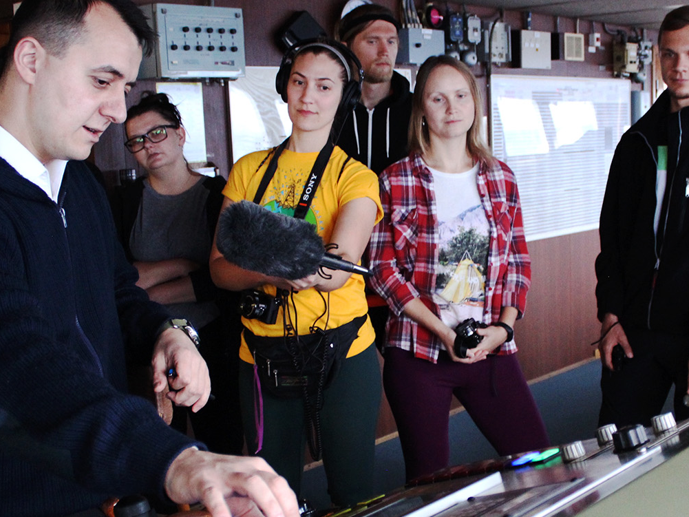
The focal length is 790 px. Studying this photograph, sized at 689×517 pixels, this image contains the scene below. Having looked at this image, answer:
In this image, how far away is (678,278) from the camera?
2341mm

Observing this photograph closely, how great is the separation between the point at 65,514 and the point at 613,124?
5.38 m

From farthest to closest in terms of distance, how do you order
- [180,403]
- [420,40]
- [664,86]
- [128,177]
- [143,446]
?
[664,86]
[420,40]
[128,177]
[180,403]
[143,446]

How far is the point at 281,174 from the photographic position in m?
2.32

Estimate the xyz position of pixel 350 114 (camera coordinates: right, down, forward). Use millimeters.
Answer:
(23, -533, 2953)

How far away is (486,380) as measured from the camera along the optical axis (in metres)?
2.44

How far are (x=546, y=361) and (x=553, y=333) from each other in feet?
0.65

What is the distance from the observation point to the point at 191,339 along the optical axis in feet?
4.87

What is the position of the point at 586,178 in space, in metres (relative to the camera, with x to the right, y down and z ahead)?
(1.72, -0.57, 5.64)

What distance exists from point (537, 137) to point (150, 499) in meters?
4.21

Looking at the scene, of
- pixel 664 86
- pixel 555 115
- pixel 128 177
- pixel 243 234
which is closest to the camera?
pixel 243 234

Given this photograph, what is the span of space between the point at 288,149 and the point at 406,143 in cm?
68

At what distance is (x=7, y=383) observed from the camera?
0.91 metres

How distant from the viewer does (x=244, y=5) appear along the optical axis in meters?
3.60

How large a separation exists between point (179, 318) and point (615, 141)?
494cm

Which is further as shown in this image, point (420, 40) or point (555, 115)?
point (555, 115)

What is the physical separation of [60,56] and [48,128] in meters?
0.11

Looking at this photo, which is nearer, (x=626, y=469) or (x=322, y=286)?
(x=626, y=469)

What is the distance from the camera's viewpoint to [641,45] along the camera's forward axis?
5820 mm

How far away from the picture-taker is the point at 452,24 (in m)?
4.41

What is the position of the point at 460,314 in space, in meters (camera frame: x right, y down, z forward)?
(0.37, 0.18, 2.48)

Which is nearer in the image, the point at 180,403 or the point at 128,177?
the point at 180,403

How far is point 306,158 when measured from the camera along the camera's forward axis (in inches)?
91.3
